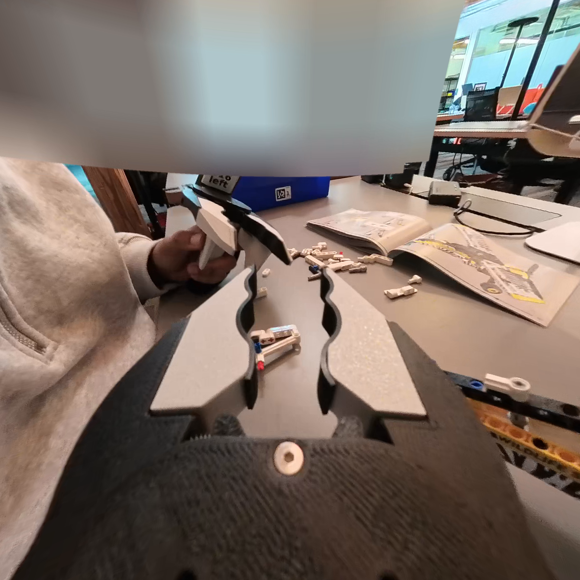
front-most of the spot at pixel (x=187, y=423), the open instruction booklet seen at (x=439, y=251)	the spot at pixel (x=187, y=423)
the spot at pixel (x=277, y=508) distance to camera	43 millimetres
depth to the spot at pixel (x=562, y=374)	192 millimetres
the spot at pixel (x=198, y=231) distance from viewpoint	247 millimetres
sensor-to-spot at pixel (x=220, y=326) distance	89 millimetres
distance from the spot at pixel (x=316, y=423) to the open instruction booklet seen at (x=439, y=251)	269 millimetres
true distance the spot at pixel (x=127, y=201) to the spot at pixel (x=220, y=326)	1935 millimetres
